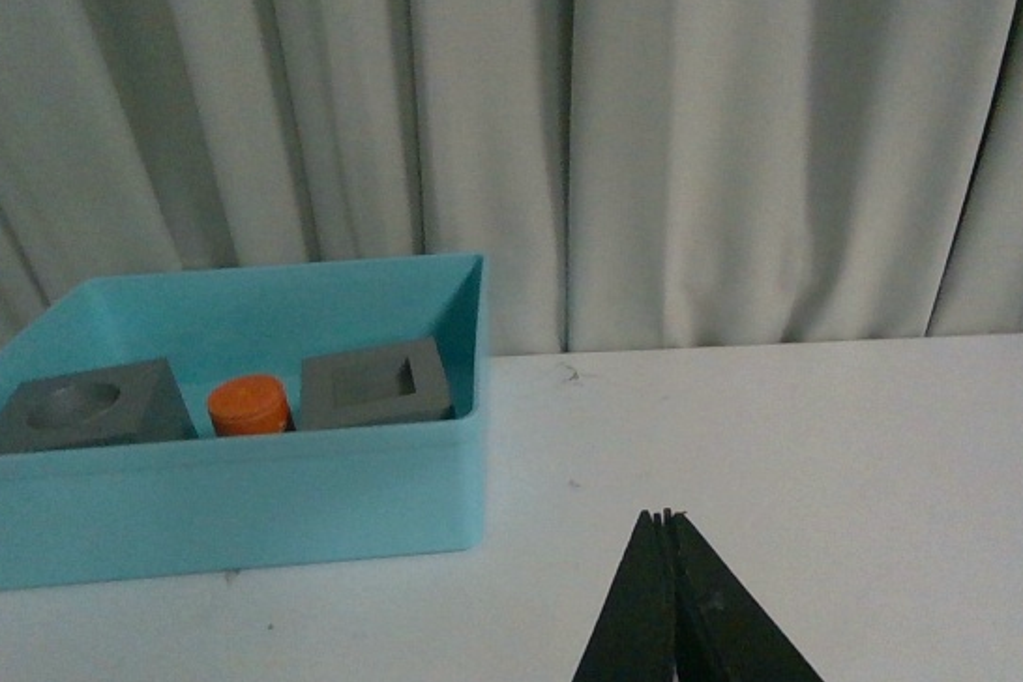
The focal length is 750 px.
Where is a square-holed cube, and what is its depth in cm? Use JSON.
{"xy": [377, 385], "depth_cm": 48.1}
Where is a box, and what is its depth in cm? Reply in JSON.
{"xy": [107, 512], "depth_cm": 41.2}
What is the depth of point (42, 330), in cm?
51.3
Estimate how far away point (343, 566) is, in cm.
45.2
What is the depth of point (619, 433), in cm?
55.9
